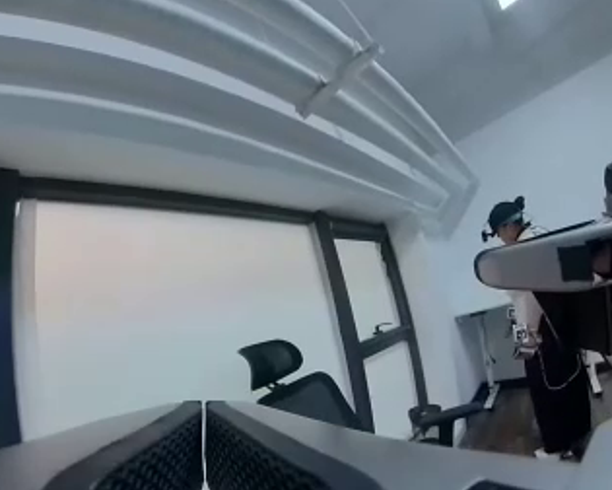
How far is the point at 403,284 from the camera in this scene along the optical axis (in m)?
2.405

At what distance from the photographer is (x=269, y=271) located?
1.455 meters

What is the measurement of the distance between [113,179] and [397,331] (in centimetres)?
203.9

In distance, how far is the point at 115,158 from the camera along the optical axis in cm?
79.9

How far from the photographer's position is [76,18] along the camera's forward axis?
0.483 m

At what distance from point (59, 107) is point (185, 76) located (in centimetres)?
43.7

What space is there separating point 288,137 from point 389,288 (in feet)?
4.764

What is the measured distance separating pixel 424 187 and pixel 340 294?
1333 mm

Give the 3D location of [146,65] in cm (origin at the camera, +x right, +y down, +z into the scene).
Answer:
(-45.8, -59.1, 75.8)

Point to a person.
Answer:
[531,325]

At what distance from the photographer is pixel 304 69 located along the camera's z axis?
103.4 cm

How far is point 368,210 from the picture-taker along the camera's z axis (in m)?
2.133

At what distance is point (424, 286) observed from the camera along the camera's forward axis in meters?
2.355

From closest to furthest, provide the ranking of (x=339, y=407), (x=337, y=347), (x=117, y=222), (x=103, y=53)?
(x=103, y=53) → (x=117, y=222) → (x=339, y=407) → (x=337, y=347)

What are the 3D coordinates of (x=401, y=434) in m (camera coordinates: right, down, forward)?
(0.728, 1.254, 1.890)

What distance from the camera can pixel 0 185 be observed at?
574 millimetres

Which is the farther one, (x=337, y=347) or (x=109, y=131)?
(x=337, y=347)

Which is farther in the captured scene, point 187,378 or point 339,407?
point 339,407
